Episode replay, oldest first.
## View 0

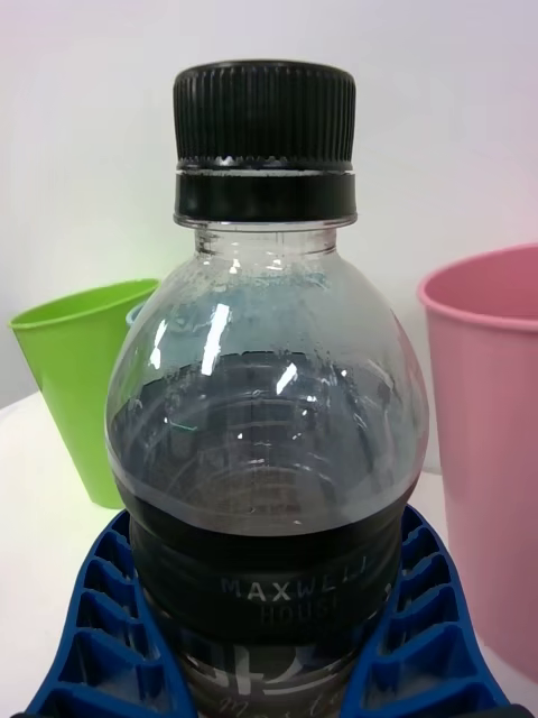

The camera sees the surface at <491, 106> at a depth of 29 centimetres.
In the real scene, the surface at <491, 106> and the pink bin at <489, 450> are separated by 23 centimetres, point to point.
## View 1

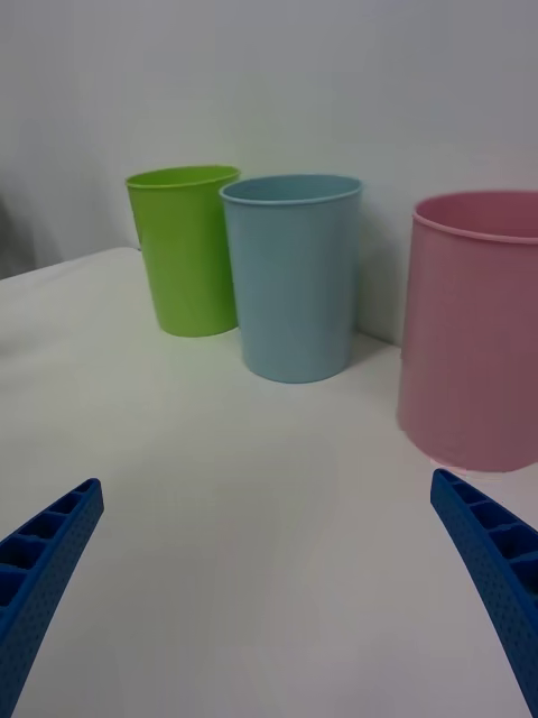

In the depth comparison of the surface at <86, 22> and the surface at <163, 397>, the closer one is the surface at <163, 397>.
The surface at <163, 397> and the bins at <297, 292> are 21 centimetres apart.
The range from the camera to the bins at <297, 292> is 49 centimetres.
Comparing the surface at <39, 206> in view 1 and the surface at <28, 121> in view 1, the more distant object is the surface at <39, 206> in view 1.
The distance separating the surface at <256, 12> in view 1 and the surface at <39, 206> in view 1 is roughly 115 centimetres.
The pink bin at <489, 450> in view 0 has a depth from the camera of 21 centimetres.
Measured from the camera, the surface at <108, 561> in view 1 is 35 centimetres away.
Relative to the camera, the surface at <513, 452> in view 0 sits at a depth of 20 centimetres.
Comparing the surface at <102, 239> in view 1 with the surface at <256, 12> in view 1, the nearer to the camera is the surface at <256, 12> in view 1.
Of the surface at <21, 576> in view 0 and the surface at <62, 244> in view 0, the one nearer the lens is the surface at <21, 576> in view 0.
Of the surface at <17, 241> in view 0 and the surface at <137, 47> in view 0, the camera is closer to the surface at <137, 47> in view 0.
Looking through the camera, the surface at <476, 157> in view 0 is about 31 centimetres away.
